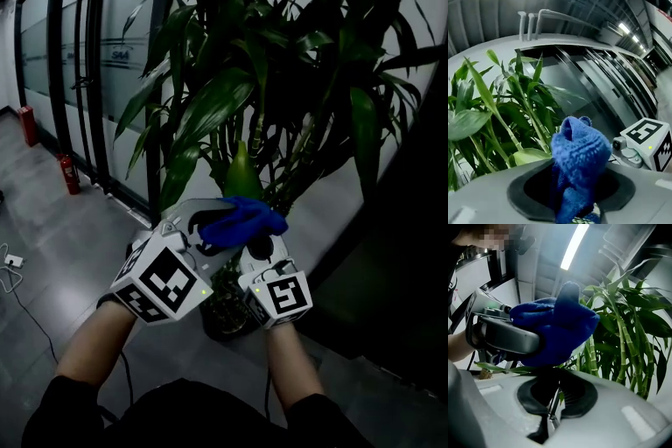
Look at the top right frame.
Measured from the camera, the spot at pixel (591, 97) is 118 centimeters away.
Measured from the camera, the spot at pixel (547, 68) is 118 centimeters away.
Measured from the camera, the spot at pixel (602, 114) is 112 centimeters away.
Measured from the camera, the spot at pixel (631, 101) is 137 centimeters away.
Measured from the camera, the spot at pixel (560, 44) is 136 centimeters away.
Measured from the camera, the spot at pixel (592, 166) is 6 centimeters away.
